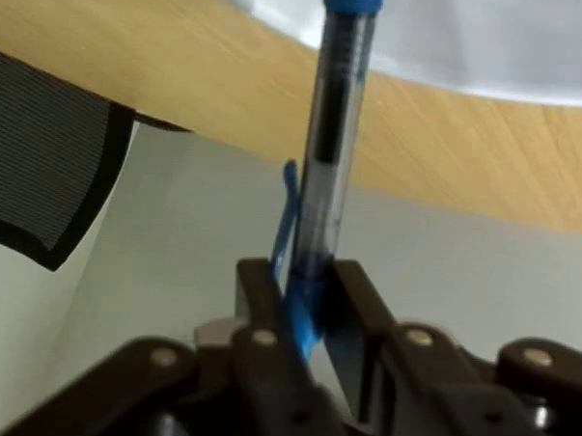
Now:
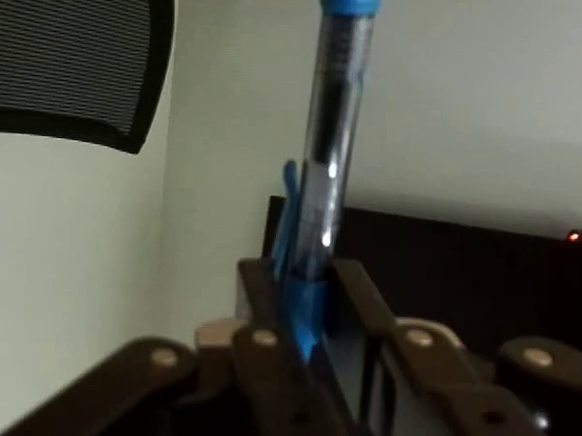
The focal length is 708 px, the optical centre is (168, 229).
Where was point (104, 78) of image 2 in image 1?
[42, 198]
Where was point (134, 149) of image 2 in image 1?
[52, 266]
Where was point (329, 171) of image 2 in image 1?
moved
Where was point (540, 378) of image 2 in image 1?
on the gripper
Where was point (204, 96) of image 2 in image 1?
[132, 235]
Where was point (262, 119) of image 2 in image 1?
[179, 272]
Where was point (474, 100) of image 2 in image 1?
hidden
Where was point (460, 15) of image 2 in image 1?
[374, 235]
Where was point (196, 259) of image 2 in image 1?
hidden
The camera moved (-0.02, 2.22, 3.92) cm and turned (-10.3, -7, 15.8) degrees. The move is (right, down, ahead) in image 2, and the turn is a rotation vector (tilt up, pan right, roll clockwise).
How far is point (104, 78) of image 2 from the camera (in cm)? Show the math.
Same point in image 1: (42, 198)
Lens distortion: small
With the camera's turn undone = (42, 198) rotated by (10.3, 7, -15.8) degrees = (106, 95)
Parallax in y = 95 - 78 = 17 px
Pixels from centre = 95 - 229 = -134 px
Depth = (focal length * move down - pixels from centre * move ahead) / parallax = (708 * 2.22 - (-134) * 3.92) / 17 = (1571.76 - (-525.28)) / 17 = 2097.04 / 17 = 123.4 cm
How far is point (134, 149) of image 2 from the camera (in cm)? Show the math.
Same point in image 1: (52, 266)
Lens distortion: small
With the camera's turn undone = (52, 266) rotated by (10.3, 7, -15.8) degrees = (135, 158)
Parallax in y = 158 - 149 = 9 px, too small to triangulate
Estimated depth: about 134.3 cm
